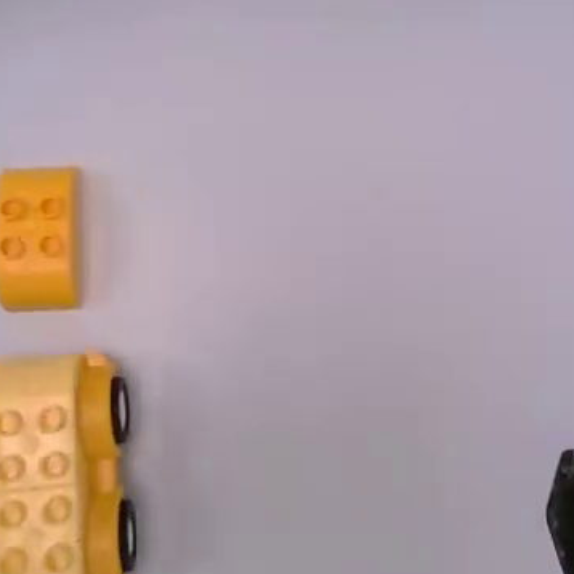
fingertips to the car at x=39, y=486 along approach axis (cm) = 9.1
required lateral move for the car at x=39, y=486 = left
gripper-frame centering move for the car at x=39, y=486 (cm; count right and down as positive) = -7.1, 9.3
